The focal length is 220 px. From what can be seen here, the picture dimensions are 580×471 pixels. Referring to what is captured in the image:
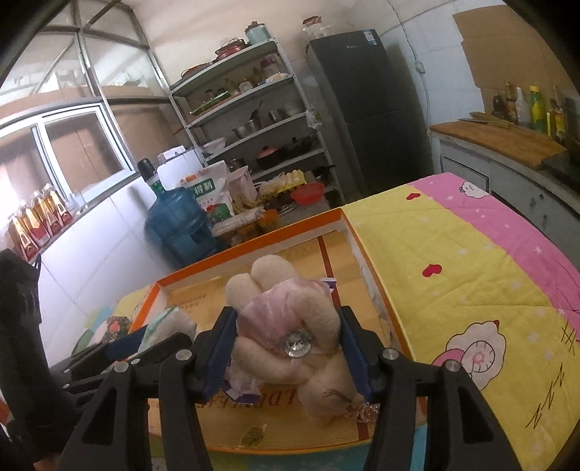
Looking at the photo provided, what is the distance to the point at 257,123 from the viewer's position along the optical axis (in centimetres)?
168.8

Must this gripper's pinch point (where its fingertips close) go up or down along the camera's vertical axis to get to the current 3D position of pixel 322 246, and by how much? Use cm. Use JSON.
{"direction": "up", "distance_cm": 4.4}

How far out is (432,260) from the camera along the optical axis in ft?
0.567

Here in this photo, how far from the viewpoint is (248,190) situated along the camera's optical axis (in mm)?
1384

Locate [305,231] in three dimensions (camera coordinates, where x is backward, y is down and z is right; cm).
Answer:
(-26.6, -2.6, 2.1)

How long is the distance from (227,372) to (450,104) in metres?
1.806

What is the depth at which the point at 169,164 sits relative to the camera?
1.233 m

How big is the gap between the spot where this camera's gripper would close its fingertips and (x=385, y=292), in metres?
0.064

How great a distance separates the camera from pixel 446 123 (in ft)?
2.245

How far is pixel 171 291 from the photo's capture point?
0.317 m

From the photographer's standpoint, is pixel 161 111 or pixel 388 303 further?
pixel 161 111

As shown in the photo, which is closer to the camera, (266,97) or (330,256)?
(330,256)

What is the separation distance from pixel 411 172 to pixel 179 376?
6.757ft

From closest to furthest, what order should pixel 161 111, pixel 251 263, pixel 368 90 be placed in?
pixel 251 263 → pixel 368 90 → pixel 161 111

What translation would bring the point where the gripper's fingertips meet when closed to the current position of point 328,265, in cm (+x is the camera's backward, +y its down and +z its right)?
(-9.9, -2.4, 4.1)

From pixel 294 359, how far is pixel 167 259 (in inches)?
42.07

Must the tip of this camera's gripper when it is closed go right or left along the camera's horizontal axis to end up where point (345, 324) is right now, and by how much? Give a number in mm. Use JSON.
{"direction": "right", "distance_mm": 26}

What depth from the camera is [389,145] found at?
1499 mm

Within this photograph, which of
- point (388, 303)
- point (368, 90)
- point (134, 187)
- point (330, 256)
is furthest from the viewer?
point (368, 90)

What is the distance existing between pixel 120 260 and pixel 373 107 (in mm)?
1845

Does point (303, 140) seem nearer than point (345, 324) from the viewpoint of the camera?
No

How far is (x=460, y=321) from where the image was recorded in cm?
11.8

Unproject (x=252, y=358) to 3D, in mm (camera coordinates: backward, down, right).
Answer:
(-107, 55, -19)

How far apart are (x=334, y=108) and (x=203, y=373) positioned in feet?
6.353

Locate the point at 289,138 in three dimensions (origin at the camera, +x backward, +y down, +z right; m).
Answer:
(-1.903, -1.081, 0.017)

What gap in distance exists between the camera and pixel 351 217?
288mm

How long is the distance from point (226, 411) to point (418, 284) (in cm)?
18.7
